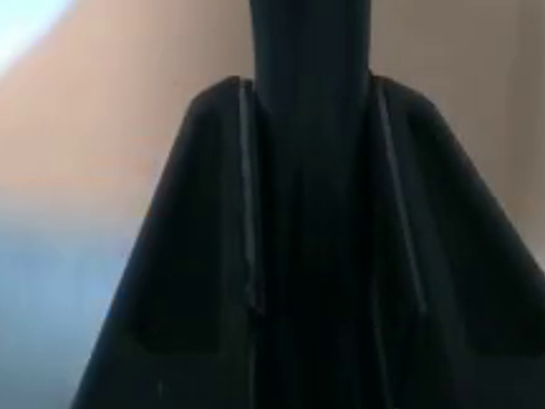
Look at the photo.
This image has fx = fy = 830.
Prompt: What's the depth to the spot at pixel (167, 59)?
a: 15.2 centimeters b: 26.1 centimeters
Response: b: 26.1 centimeters

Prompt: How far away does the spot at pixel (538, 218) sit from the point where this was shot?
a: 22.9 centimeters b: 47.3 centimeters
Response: a: 22.9 centimeters

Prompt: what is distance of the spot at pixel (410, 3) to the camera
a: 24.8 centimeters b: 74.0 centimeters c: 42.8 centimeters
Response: a: 24.8 centimeters

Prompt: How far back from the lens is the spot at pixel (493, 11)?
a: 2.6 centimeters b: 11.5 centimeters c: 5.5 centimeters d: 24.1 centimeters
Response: d: 24.1 centimeters

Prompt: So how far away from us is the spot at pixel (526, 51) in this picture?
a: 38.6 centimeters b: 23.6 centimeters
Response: b: 23.6 centimeters

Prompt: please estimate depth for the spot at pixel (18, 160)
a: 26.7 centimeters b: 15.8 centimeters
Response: a: 26.7 centimeters

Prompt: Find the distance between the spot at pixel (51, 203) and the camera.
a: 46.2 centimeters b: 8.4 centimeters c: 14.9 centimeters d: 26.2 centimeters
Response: d: 26.2 centimeters

